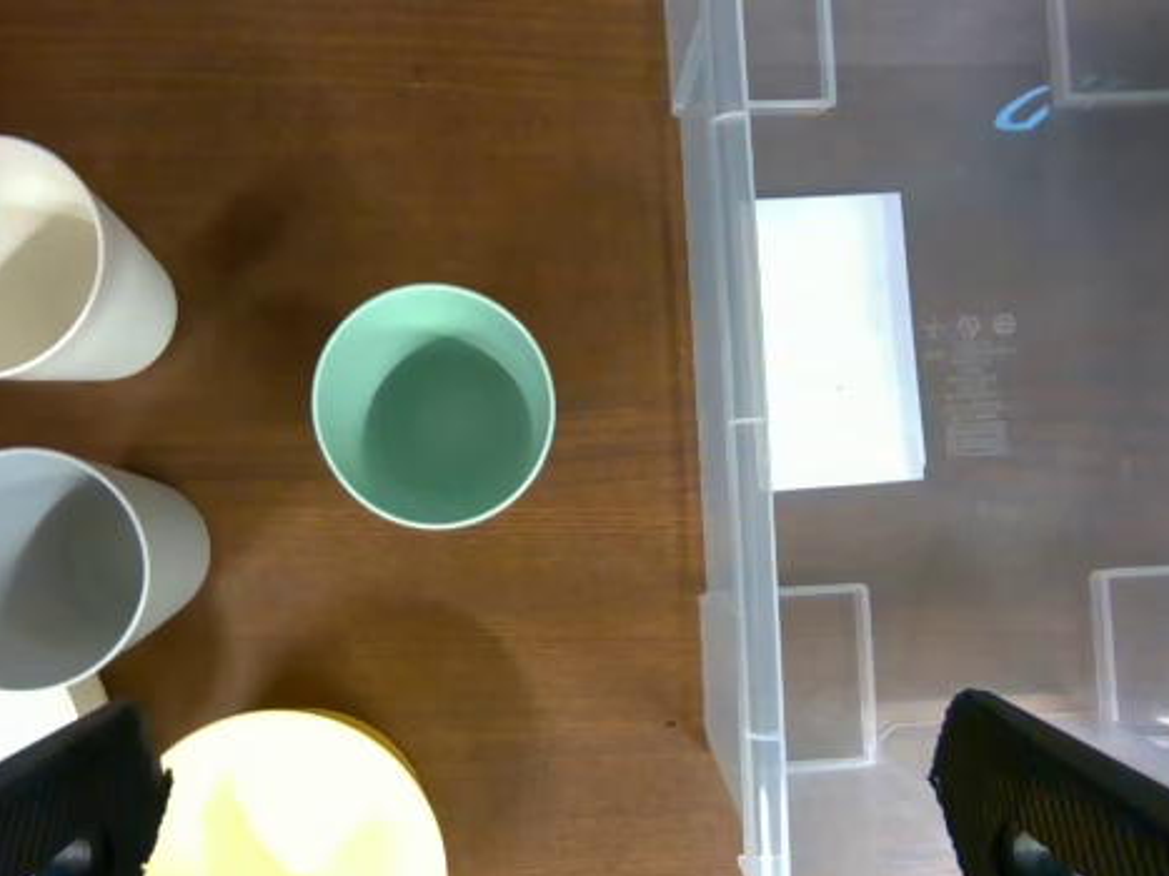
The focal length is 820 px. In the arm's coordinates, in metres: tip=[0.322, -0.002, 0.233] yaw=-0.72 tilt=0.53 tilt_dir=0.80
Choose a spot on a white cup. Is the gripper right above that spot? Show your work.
White cup: at (13, 284)
Going straight down, the gripper lands at: (536, 576)
Offset right in the picture: about -0.203 m
Offset up in the picture: about 0.112 m
Picture right, in the arm's axes = (cos(yaw), sin(yaw)) = (cos(-0.72), sin(-0.72)) = (0.752, -0.659)
Picture up, in the arm's axes = (-sin(yaw), cos(yaw)) = (0.659, 0.752)
Move = offset right * picture right + offset up * picture up = -0.203 * (0.752, -0.659) + 0.112 * (0.659, 0.752) = (-0.079, 0.218) m
Goal = tip + move = (0.322, -0.002) + (-0.079, 0.218) = (0.243, 0.216) m
Distance to move = sqrt((-0.079)^2 + 0.218^2) = 0.232 m
Lined up (within 0.02 m)? 0.232 >= 0.02, so no
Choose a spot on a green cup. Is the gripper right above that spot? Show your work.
Green cup: at (431, 389)
Going straight down, the gripper lands at: (536, 576)
Offset right in the picture: about -0.043 m
Offset up in the picture: about 0.077 m
Picture right, in the arm's axes = (cos(yaw), sin(yaw)) = (cos(-0.72), sin(-0.72)) = (0.752, -0.659)
Picture up, in the arm's axes = (-sin(yaw), cos(yaw)) = (0.659, 0.752)
Move = offset right * picture right + offset up * picture up = -0.043 * (0.752, -0.659) + 0.077 * (0.659, 0.752) = (0.018, 0.086) m
Goal = tip + move = (0.322, -0.002) + (0.018, 0.086) = (0.340, 0.084) m
Distance to move = sqrt(0.018^2 + 0.086^2) = 0.088 m
Lined up (within 0.02 m)? 0.088 >= 0.02, so no
